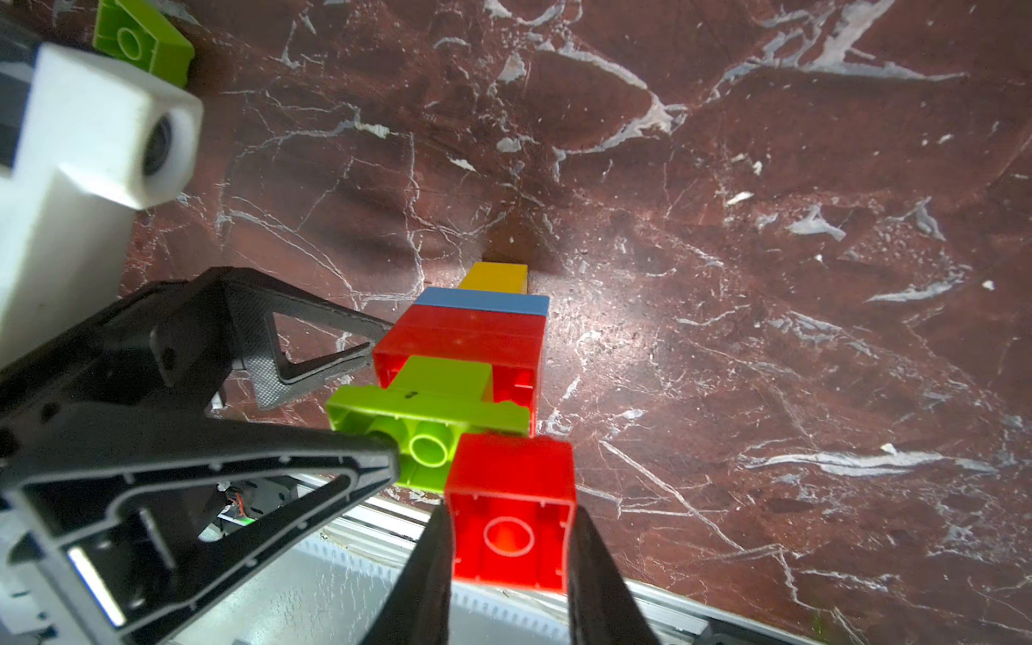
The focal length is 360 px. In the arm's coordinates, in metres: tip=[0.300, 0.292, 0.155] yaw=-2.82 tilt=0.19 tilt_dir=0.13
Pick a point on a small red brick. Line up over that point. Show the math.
Small red brick: pixel (510, 514)
Where the gripper would land: (510, 523)
Offset right in the image: about 0.000 m
Offset up in the image: about 0.004 m
Image right, in the arm's axes = (cos(yaw), sin(yaw)) = (cos(-2.82), sin(-2.82)) = (-0.949, -0.316)
Image up, in the arm's axes = (-sin(yaw), cos(yaw)) = (0.316, -0.949)
Move = offset right * image right + offset up * image up = 0.000 * (-0.949, -0.316) + 0.004 * (0.316, -0.949) = (0.001, -0.004) m
Target = tip + move = (0.300, 0.292) + (0.001, -0.004) = (0.301, 0.288) m
Length of the move = sqrt(0.001^2 + (-0.004)^2) = 0.004 m
Lined up already (within 0.02 m)? 0.004 < 0.02, so yes
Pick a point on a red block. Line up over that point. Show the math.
Red block: pixel (468, 346)
Where the gripper would land: (510, 523)
Offset right in the image: about -0.027 m
Offset up in the image: about 0.017 m
Image right, in the arm's axes = (cos(yaw), sin(yaw)) = (cos(-2.82), sin(-2.82)) = (-0.949, -0.316)
Image up, in the arm's axes = (-sin(yaw), cos(yaw)) = (0.316, -0.949)
Move = offset right * image right + offset up * image up = -0.027 * (-0.949, -0.316) + 0.017 * (0.316, -0.949) = (0.031, -0.008) m
Target = tip + move = (0.300, 0.292) + (0.031, -0.008) = (0.331, 0.284) m
Length of the move = sqrt(0.031^2 + (-0.008)^2) = 0.032 m
Lined up already (within 0.02 m)? 0.032 >= 0.02, so no
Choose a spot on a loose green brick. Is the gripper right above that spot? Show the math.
Loose green brick: pixel (139, 42)
Where the gripper would land: (510, 523)
Offset right in the image: about -0.221 m
Offset up in the image: about 0.127 m
Image right, in the arm's axes = (cos(yaw), sin(yaw)) = (cos(-2.82), sin(-2.82)) = (-0.949, -0.316)
Image up, in the arm's axes = (-sin(yaw), cos(yaw)) = (0.316, -0.949)
Move = offset right * image right + offset up * image up = -0.221 * (-0.949, -0.316) + 0.127 * (0.316, -0.949) = (0.250, -0.051) m
Target = tip + move = (0.300, 0.292) + (0.250, -0.051) = (0.550, 0.241) m
Length of the move = sqrt(0.250^2 + (-0.051)^2) = 0.255 m
Lined up (within 0.02 m)? 0.255 >= 0.02, so no
